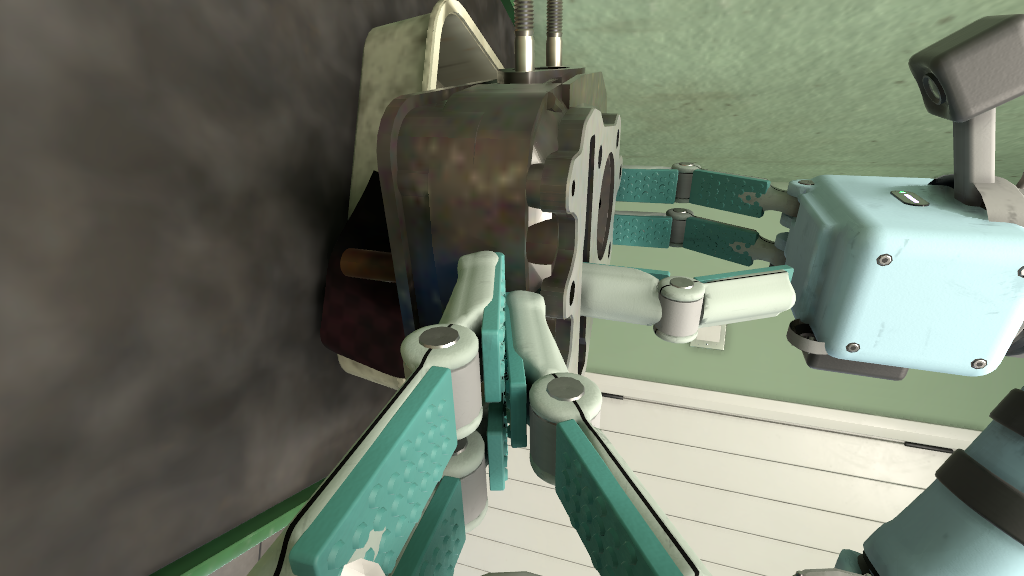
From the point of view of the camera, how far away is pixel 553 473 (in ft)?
0.313

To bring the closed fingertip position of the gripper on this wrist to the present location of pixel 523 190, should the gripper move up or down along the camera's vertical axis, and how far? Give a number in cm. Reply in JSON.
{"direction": "up", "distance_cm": 4.3}

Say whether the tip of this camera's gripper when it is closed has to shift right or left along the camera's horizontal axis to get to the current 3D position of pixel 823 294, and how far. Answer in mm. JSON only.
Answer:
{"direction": "right", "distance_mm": 119}

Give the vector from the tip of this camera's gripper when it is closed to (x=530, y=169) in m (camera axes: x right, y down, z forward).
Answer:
(0.007, -0.049, -0.003)

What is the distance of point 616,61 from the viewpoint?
0.641 meters

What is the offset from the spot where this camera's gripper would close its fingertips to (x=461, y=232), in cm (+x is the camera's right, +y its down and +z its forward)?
(-1.3, -3.2, 0.8)

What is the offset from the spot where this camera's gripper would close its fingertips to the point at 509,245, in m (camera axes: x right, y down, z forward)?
(0.001, -0.028, 0.004)

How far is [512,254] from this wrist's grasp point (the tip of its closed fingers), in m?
0.026

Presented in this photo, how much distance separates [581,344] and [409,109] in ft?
0.376

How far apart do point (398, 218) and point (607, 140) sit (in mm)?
91

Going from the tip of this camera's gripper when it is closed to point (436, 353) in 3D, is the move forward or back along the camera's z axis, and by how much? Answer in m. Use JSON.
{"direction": "back", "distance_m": 0.047}

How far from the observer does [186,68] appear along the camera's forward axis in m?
0.190

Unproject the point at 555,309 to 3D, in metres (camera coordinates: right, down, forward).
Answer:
(0.013, 0.007, 0.144)

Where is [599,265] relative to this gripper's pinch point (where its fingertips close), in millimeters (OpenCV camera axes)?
(34, -24, 39)

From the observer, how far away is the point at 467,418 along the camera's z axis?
0.297 feet

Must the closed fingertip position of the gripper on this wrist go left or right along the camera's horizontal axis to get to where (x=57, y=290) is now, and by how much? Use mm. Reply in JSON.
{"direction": "left", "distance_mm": 150}

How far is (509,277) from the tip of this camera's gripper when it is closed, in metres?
0.021

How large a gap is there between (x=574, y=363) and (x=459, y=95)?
10.0 cm

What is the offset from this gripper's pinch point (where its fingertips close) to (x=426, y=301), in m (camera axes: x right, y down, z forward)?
(-0.027, -0.011, 0.029)

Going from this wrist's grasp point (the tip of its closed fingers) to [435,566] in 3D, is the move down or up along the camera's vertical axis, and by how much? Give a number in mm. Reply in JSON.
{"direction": "down", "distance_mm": 34}
